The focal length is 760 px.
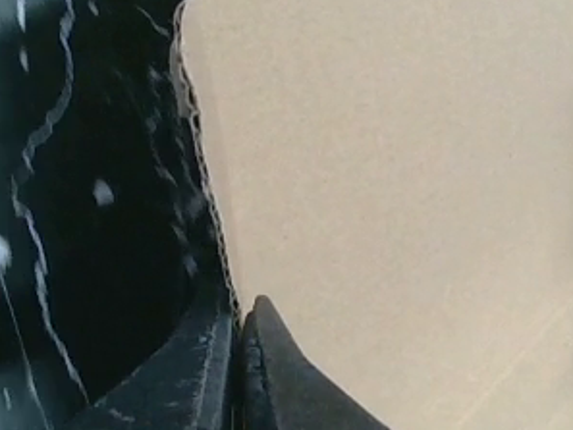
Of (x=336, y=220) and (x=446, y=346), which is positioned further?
(x=446, y=346)

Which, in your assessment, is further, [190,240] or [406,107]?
[406,107]

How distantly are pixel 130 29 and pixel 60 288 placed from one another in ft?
0.194

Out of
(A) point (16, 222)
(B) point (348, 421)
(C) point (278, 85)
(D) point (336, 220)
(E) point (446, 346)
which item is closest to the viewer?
(B) point (348, 421)

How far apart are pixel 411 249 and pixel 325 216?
0.160ft

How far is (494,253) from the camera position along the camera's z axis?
0.299 meters

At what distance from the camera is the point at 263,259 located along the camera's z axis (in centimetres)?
19.9

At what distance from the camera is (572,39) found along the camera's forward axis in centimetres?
33.6

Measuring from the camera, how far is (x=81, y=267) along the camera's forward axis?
6.43 inches

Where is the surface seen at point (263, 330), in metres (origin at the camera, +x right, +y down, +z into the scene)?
(-0.004, 0.018, 0.119)

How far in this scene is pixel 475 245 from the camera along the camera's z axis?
287 mm

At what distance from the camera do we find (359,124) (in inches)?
8.89

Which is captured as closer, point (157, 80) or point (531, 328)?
point (157, 80)

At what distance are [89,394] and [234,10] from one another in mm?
96

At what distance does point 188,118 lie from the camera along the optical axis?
0.182 m

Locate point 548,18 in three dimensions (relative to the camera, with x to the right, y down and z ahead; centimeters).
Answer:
(10.8, -8.1, 31.7)

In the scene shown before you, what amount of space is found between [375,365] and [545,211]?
132 mm

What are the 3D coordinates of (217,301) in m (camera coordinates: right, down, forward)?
(-0.013, 0.016, 0.138)

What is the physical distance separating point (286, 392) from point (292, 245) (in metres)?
0.116

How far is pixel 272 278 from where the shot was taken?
203mm

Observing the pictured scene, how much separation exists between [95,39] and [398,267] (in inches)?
5.09

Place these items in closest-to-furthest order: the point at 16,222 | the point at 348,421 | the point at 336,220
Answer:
the point at 348,421 < the point at 16,222 < the point at 336,220

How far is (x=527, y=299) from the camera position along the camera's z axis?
32.8 centimetres
